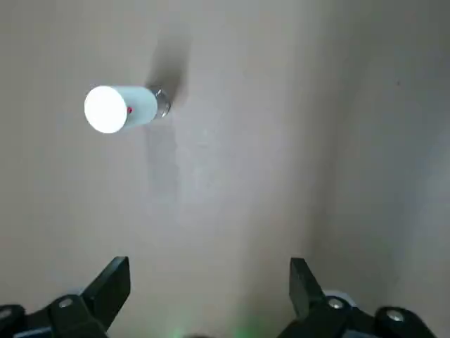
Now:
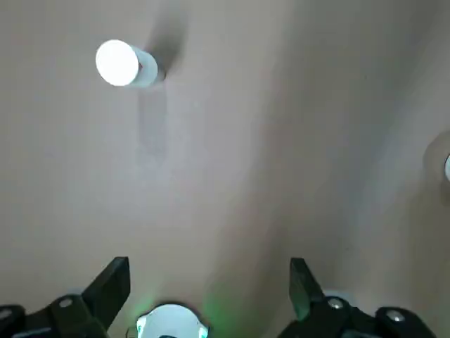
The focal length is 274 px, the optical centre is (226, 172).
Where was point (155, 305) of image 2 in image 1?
out of view
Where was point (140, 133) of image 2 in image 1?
[150, 168]
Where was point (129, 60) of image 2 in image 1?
[117, 106]
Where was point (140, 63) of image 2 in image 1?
[130, 107]
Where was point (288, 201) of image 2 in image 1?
[317, 230]
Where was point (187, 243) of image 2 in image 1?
[209, 279]
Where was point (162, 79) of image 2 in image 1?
[165, 112]
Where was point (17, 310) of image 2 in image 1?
on the gripper
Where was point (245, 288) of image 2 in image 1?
[276, 325]
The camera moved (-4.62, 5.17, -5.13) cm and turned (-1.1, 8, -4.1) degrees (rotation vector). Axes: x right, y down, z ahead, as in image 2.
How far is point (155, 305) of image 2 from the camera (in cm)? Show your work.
Same point in image 1: out of view, so can't triangulate
Depth ≈ 71.6 cm
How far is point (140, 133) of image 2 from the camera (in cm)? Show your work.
Same point in image 1: (150, 168)
Lens distortion: small
Corrected for the turn = (150, 168) rotated by (1.1, -8, 4.1) degrees = (108, 155)
Shift in x = 108 - 140 = -32 px
Pixels from centre = 108 - 226 = -118 px
Depth = (focal length × move right - pixels from centre × move ahead) / shift = (274 × (-4.62) - (-118) × (-5.13)) / (-32) = (-1265.88 - 605.34) / (-32) = -1871.22 / (-32) = 58.5 cm
